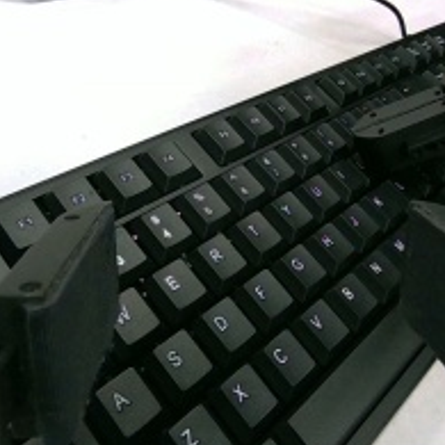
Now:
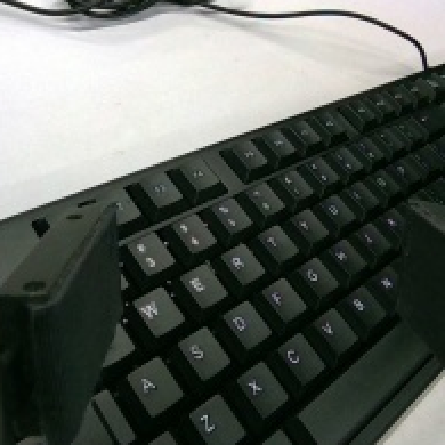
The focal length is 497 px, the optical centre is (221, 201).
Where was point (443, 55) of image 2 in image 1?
[422, 22]
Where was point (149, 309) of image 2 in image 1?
[119, 314]
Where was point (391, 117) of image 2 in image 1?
[372, 89]
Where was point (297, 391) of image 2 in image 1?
[287, 393]
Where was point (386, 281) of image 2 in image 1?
[375, 266]
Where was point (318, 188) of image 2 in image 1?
[299, 168]
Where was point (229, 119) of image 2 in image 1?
[200, 96]
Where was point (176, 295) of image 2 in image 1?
[150, 295]
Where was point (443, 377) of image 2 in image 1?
[437, 367]
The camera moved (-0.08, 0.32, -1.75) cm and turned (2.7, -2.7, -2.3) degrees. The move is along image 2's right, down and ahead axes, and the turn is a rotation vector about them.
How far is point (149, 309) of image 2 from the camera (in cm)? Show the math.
Same point in image 1: (119, 314)
Lens distortion: small
Without the rotation = (119, 314) rotated by (-2.7, 2.7, 2.3) degrees = (137, 334)
Shift in y = 334 − 309 = 25 px
Pixels from centre = 334 − 201 = 133 px
Depth = (focal length × move down − pixels from centre × move ahead) ÷ shift = (497 × 0.32 − 133 × (-1.75)) ÷ 25 = (159.04 − (-232.75)) ÷ 25 = 391.79 ÷ 25 = 15.7 cm
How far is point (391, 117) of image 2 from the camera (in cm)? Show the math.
Same point in image 1: (372, 89)
Lens distortion: small
Without the rotation = (372, 89) rotated by (-2.7, 2.7, 2.3) degrees = (400, 118)
Shift in x = 400 − 391 = 9 px, too small to triangulate
Depth ≈ 27.9 cm
